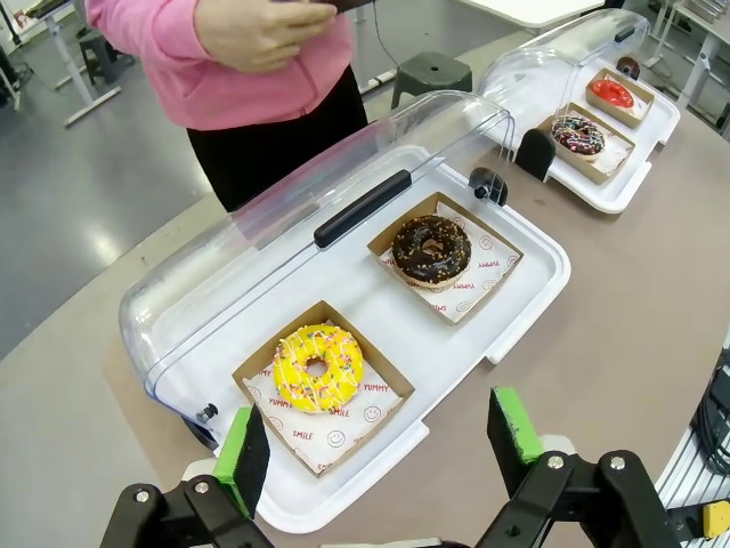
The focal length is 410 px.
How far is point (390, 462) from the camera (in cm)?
37.3
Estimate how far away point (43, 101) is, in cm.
249.9
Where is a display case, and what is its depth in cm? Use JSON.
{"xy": [207, 311], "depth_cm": 28.0}
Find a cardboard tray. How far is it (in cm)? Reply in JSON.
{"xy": [321, 313], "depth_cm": 45.4}
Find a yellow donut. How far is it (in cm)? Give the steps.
Position in the image: (327, 343)
Opposite edges: (274, 368), (362, 368)
Span in the image = 362 - 274 = 88 px
Real span: about 9.0 cm
Depth = focal length * real span / span in the image = 410 * 9.0 / 88 = 41.9 cm
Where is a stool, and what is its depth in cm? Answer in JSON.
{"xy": [429, 71], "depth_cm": 157.9}
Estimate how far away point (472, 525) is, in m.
0.355
